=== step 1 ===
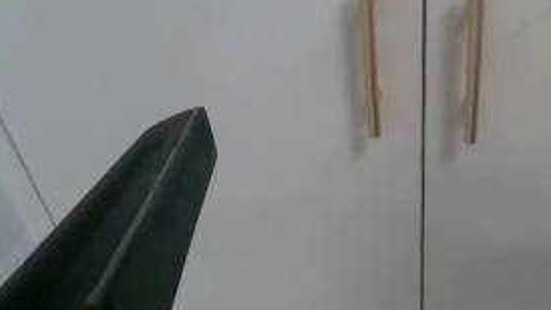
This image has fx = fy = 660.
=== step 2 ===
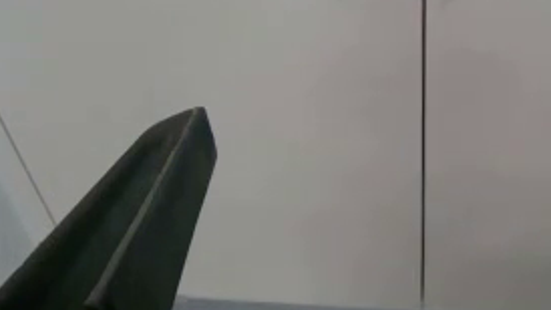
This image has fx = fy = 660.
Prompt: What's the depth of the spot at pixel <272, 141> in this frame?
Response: around 64.2 cm

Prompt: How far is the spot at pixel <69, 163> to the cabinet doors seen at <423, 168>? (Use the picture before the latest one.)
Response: around 36.0 cm

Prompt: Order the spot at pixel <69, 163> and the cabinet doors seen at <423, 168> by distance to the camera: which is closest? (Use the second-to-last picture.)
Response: the cabinet doors seen at <423, 168>

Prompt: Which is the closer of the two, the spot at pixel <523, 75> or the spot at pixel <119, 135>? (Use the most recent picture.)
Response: the spot at pixel <523, 75>

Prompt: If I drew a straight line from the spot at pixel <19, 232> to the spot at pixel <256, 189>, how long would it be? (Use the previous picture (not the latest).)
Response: around 29.1 cm

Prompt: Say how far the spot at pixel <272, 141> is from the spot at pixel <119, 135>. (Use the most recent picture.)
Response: around 15.2 cm

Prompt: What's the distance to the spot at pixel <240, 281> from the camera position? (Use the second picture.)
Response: around 80.7 cm

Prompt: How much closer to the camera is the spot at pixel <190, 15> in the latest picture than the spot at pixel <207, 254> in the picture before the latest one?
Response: 20.7 cm

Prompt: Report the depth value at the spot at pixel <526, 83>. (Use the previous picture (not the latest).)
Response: around 52.3 cm

